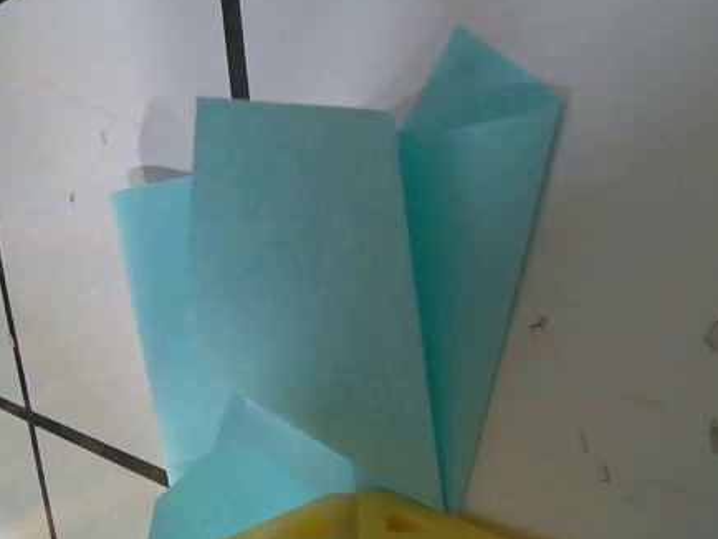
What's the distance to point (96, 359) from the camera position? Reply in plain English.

Around 13.8 centimeters.

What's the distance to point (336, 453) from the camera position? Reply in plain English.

Around 9.3 centimeters.

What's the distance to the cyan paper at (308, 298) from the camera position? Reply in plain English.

Around 8.1 centimeters.

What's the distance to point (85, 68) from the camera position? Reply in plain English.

Around 11.9 centimeters.

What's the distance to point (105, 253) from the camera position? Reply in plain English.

Around 12.8 centimeters.

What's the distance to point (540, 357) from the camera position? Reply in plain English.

Around 7.2 centimeters.

